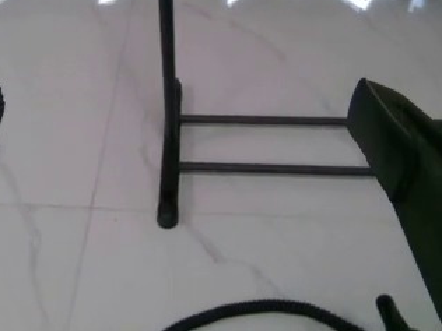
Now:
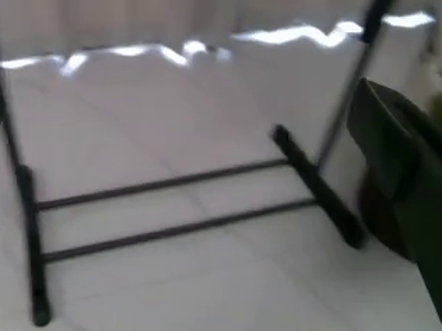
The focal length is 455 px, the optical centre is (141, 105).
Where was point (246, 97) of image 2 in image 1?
[439, 50]
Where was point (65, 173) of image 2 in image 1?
[214, 93]
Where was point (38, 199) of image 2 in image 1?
[183, 111]
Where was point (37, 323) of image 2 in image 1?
[162, 224]
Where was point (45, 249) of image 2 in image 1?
[182, 158]
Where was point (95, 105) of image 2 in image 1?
[256, 36]
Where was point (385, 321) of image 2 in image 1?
out of view
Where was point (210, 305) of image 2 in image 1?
[355, 254]
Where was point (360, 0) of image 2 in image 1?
out of view
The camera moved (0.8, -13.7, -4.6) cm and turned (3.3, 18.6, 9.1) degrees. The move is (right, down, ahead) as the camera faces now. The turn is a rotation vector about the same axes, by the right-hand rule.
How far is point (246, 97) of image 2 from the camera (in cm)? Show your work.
In image 1: (439, 50)
Lens distortion: small
With the camera's turn undone = (439, 50) rotated by (-3.3, -18.6, -9.1) degrees = (251, 53)
Shift in y = 53 − 97 = -44 px
Pixels from centre = 53 − 105 = -52 px
Depth = (focal length × move down − pixels from centre × move ahead) ÷ shift = (455 × (-13.7) − (-52) × (-4.6)) ÷ (-44) = (-6233.5 − 239.2) ÷ (-44) = -6472.7 ÷ (-44) = 147.1 cm
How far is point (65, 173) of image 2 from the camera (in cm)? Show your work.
In image 1: (214, 93)
Lens distortion: small
With the camera's turn undone = (214, 93) rotated by (-3.3, -18.6, -9.1) degrees = (65, 120)
Shift in y = 120 − 173 = -53 px
Pixels from centre = 120 − 105 = 15 px
Depth = (focal length × move down − pixels from centre × move ahead) ÷ shift = (455 × (-13.7) − 15 × (-4.6)) ÷ (-53) = (-6233.5 − (-69)) ÷ (-53) = -6164.5 ÷ (-53) = 116.3 cm
